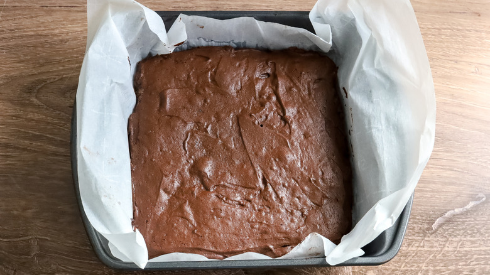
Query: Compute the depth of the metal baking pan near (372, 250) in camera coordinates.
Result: 51 cm
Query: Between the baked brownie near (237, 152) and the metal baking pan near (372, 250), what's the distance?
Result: 13 cm
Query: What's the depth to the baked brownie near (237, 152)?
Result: 54 cm
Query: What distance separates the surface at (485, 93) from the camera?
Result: 58 cm
